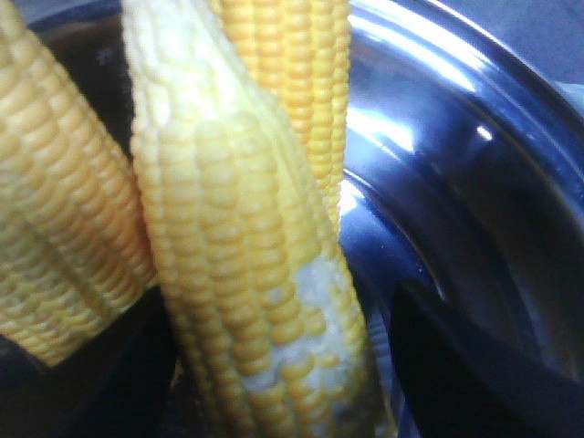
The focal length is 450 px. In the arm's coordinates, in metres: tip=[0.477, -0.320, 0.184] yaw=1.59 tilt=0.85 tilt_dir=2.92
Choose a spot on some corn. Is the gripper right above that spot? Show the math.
Corn: pixel (260, 298)
Spot straight below the gripper: (282, 314)
Error right in the picture ≈ -0.012 m
Error up in the picture ≈ -0.003 m
Picture right, in the arm's axes = (cos(yaw), sin(yaw)) = (cos(1.59), sin(1.59)) = (-0.019, 1.000)
Picture up, in the arm's axes = (-sin(yaw), cos(yaw)) = (-1.000, -0.019)
Move = error right * picture right + error up * picture up = -0.012 * (-0.019, 1.000) + (-0.003) * (-1.000, -0.019) = (0.003, -0.012) m
Goal = tip + move = (0.477, -0.320) + (0.003, -0.012) = (0.480, -0.332) m
Length of the move = sqrt(0.003^2 + (-0.012)^2) = 0.012 m
Lined up (within 0.02 m)? 0.012 < 0.02, so yes
